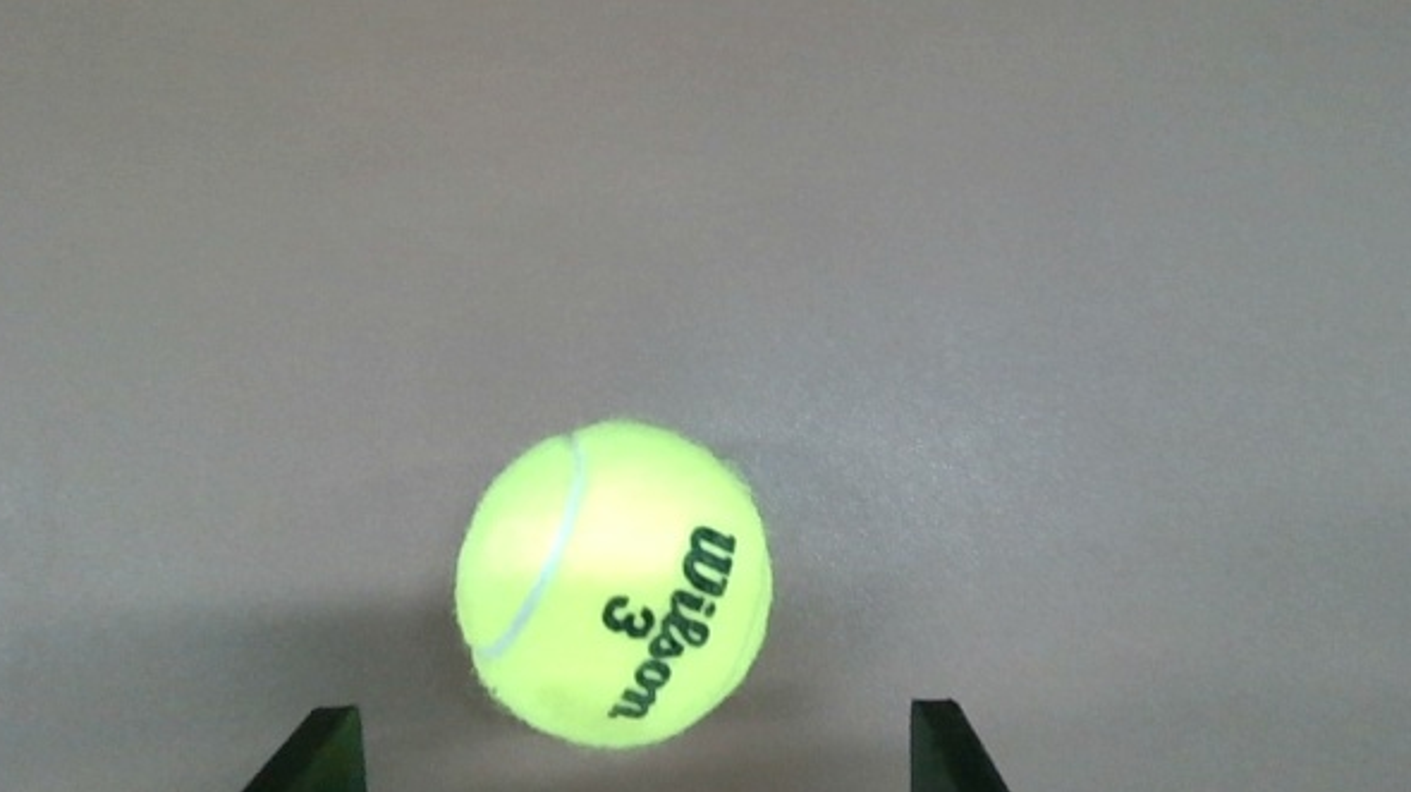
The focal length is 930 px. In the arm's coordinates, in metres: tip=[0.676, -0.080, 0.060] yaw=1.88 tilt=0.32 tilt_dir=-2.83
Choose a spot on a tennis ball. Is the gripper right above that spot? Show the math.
Tennis ball: pixel (611, 577)
Where the gripper would land: (642, 710)
Offset right in the picture ≈ -0.004 m
Offset up in the picture ≈ 0.026 m
Picture right, in the arm's axes = (cos(yaw), sin(yaw)) = (cos(1.88), sin(1.88)) = (-0.304, 0.953)
Picture up, in the arm's axes = (-sin(yaw), cos(yaw)) = (-0.953, -0.304)
Move = offset right × picture right + offset up × picture up = -0.004 × (-0.304, 0.953) + 0.026 × (-0.953, -0.304) = (-0.024, -0.012) m
Goal = tip + move = (0.676, -0.080) + (-0.024, -0.012) = (0.652, -0.092) m
Distance to move = √((-0.024)² + (-0.012)²) = 0.027 m
Lined up (within 0.02 m)? 0.027 ≥ 0.02, so no
